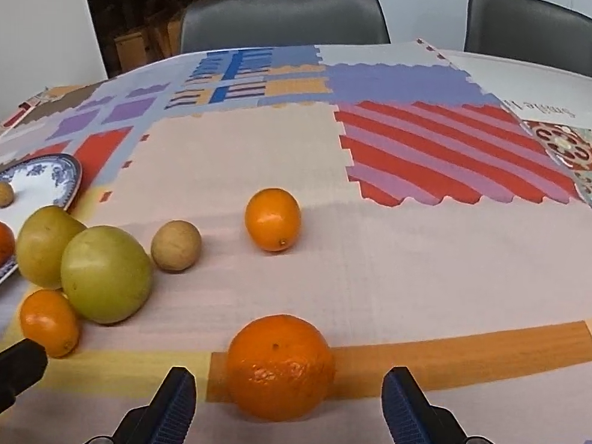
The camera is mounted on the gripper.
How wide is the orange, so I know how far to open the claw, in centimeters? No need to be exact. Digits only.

4

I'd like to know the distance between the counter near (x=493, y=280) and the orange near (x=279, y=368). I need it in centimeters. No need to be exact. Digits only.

13

